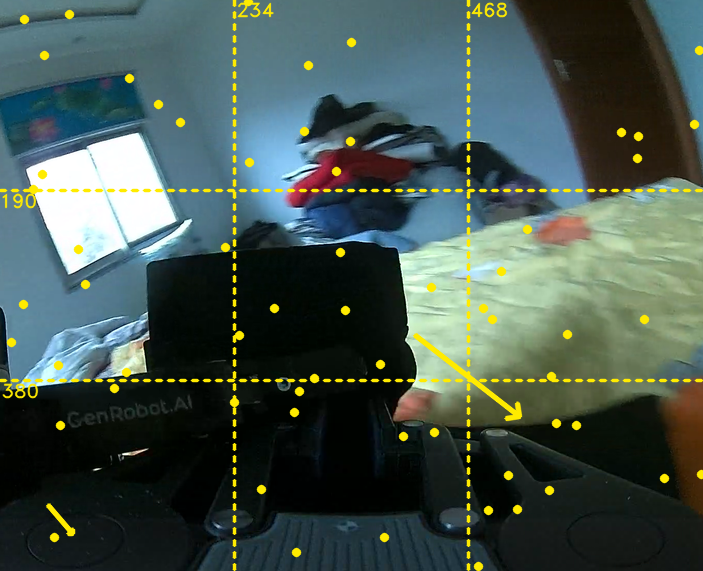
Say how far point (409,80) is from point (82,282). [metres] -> 2.45 m
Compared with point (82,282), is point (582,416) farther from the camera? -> No
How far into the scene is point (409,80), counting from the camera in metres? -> 2.22 m
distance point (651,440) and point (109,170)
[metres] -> 3.09 m
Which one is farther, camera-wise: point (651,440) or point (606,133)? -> Point (606,133)
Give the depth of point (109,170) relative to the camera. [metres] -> 2.36 m
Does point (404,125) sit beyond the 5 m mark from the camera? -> No
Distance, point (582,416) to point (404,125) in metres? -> 2.21 m
